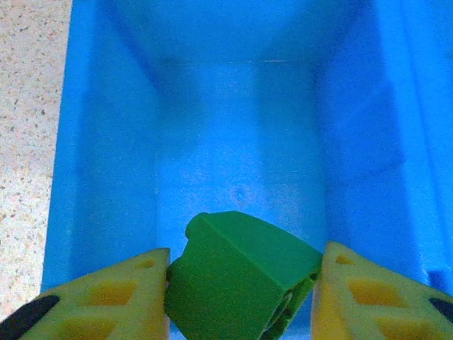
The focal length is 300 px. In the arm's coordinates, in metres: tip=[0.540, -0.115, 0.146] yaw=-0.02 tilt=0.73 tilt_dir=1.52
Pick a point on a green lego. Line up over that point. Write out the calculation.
Green lego: at (240, 267)
Going straight down, the gripper lands at: (240, 265)
Gap right in the picture ≈ 0.000 m
Gap up in the picture ≈ 0.001 m
Picture right, in the arm's axes = (cos(yaw), sin(yaw)) = (cos(-0.02), sin(-0.02)) = (1.000, -0.020)
Picture up, in the arm's axes = (-sin(yaw), cos(yaw)) = (0.020, 1.000)
Move = gap right × picture right + gap up × picture up = 0.000 × (1.000, -0.020) + 0.001 × (0.020, 1.000) = (0.000, 0.001) m
New position = tip + move = (0.540, -0.115) + (0.000, 0.001) = (0.540, -0.114) m
Length of the move = √(0.000² + 0.001²) = 0.001 m
Lined up already (within 0.02 m)? 0.001 < 0.02, so yes
